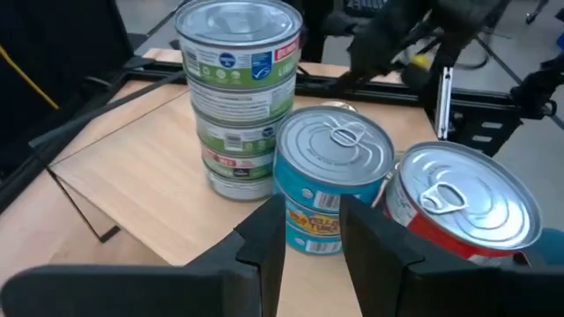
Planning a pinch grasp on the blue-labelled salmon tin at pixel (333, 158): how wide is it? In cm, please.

Looks like 7.6 cm.

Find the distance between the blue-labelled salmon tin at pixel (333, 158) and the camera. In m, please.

About 0.197 m.

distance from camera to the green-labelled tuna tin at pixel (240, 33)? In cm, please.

18.3 cm or so.

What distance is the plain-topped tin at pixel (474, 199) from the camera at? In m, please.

It's about 0.179 m away.

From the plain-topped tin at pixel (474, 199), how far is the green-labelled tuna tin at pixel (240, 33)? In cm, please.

That's roughly 18.3 cm.

